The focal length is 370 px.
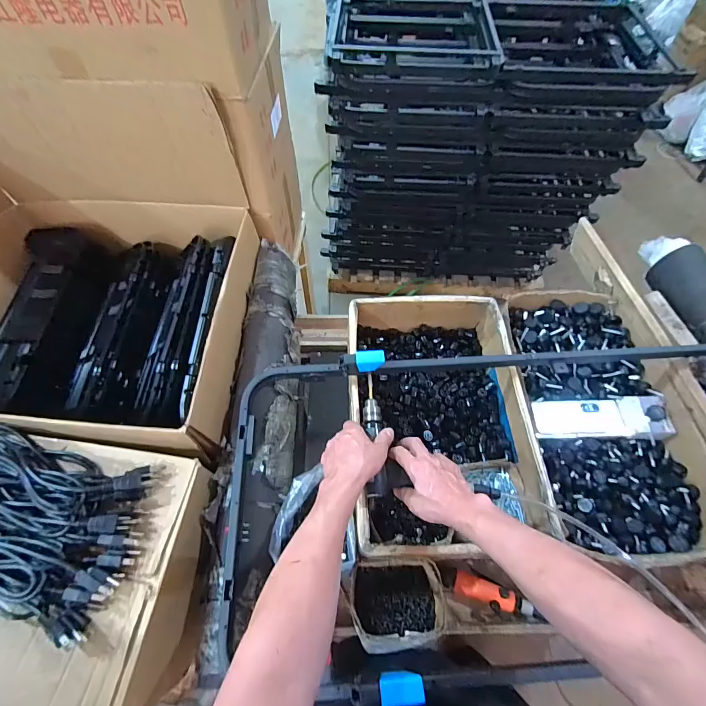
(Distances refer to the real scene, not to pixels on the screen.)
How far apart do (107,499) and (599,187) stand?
1.810 meters

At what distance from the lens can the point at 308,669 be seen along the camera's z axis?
1.190ft

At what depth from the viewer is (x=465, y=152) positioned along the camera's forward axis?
49.58 inches

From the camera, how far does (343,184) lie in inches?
54.72

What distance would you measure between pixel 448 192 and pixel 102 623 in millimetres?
1544

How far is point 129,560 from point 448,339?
77.5 cm

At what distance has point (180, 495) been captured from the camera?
57.8 centimetres

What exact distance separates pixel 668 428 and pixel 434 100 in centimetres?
108.4

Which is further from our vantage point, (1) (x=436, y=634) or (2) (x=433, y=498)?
(1) (x=436, y=634)

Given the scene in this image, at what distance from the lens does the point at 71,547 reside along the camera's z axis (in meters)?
0.536

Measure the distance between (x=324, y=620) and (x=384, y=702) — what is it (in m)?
0.158

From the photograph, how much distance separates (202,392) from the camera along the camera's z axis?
0.638 meters

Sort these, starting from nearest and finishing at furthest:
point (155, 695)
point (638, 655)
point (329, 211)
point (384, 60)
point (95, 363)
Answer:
point (638, 655) < point (155, 695) < point (95, 363) < point (384, 60) < point (329, 211)

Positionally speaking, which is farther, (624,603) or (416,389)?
(416,389)

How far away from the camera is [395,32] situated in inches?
53.49

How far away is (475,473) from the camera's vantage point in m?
0.792

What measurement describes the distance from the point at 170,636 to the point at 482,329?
0.864 metres

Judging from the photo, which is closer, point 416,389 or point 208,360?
point 208,360

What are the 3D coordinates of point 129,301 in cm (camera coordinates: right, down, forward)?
(-50.0, -11.5, 82.0)

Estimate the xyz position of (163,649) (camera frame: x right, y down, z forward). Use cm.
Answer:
(-28.2, 44.1, 54.4)

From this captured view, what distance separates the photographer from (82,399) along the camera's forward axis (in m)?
0.737

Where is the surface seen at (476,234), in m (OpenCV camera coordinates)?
(0.570, -0.546, 1.683)

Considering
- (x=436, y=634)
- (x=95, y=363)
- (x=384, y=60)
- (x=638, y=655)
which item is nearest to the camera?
(x=638, y=655)
